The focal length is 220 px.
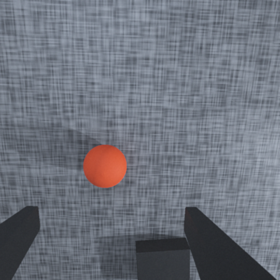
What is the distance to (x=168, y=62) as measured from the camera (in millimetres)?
304

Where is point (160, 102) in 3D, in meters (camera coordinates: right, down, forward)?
(0.029, -0.053, 0.317)

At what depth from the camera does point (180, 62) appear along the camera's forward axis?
1.002ft

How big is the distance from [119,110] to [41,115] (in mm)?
110

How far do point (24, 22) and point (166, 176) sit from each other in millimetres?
285

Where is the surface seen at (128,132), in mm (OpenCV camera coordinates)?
(-16, -11, 325)

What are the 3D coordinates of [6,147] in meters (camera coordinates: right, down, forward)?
(-0.194, 0.010, 0.320)

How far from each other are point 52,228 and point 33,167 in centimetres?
10.7

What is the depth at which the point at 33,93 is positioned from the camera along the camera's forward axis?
30.4 cm

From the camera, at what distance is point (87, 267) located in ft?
1.24

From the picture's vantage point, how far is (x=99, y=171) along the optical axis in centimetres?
27.6

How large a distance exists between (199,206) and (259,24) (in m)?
0.27

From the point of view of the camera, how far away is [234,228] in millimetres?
374

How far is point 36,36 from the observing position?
0.941 feet

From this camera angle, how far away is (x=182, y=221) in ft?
1.20

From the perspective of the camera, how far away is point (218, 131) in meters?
0.33
